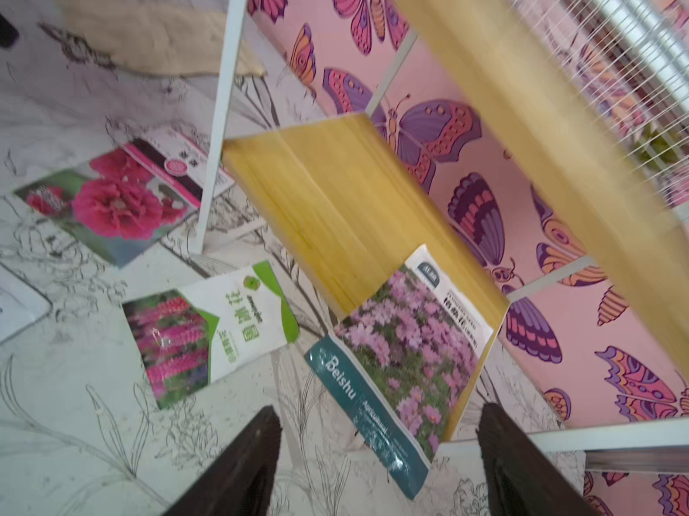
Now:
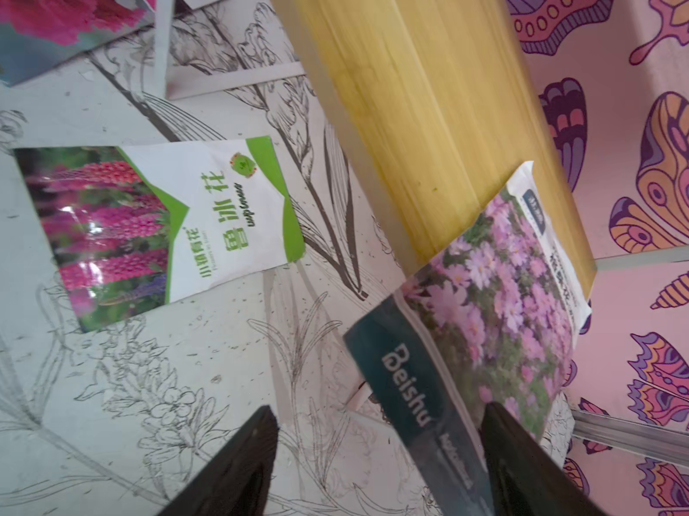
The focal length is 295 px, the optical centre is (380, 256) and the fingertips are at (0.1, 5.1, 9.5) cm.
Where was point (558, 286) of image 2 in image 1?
[452, 317]
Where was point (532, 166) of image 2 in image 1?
[427, 246]
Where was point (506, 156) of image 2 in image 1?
[408, 245]
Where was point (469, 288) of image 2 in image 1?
[374, 325]
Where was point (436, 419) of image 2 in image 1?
[359, 394]
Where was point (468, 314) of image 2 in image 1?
[375, 338]
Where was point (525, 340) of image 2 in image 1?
[425, 352]
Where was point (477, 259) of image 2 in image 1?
[380, 309]
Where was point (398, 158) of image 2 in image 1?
[330, 267]
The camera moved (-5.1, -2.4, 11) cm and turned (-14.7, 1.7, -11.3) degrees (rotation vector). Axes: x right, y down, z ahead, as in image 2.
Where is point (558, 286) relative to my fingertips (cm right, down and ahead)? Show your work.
Match in image 1: (452, 317)
Lens distortion: small
Corrected for the turn = (452, 317) rotated by (14.7, -1.7, 11.3) degrees = (436, 252)
Parallax in x = 436 − 558 = -122 px
Pixels from centre = 436 − 380 = 56 px
Depth = (focal length × move right − pixels from centre × move ahead) / parallax = (295 × (-5.1) − 56 × 11) / (-122) = (-1504.5 − 616) / (-122) = -2120.5 / (-122) = 17.4 cm
Right of the camera = (x − centre x) × depth / focal length = (558 − 380) × 17.4 / 295 = 10.5 cm
Down from the camera = (y − centre y) × depth / focal length = (286 − 256) × 17.4 / 295 = 1.8 cm
From the fingertips = (right, down, depth) − fingertips = (10.5, 1.8, 17.4) − (0.1, 5.1, 9.5) = (10.4, -3.3, 7.9) cm
If I closed now, would that point be between the fingertips? no
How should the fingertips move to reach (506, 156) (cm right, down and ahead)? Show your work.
Match in image 1: (408, 245)
Lens distortion: small
Corrected for the turn = (408, 245) rotated by (14.7, -1.7, 11.3) degrees = (410, 173)
Parallax in x = 410 − 506 = -96 px
Pixels from centre = 410 − 380 = 30 px
Depth = (focal length × move right − pixels from centre × move ahead) / parallax = (295 × (-5.1) − 30 × 11) / (-96) = (-1504.5 − 330) / (-96) = -1834.5 / (-96) = 19.1 cm
Right of the camera ≈ 8.2 cm
Down from the camera ≈ -6.0 cm
From the fingertips = (right, down, depth) − fingertips = (8.2, -6.0, 19.1) − (0.1, 5.1, 9.5) = (8.1, -11.1, 9.6) cm
If I closed now, would that point be between the fingertips? no
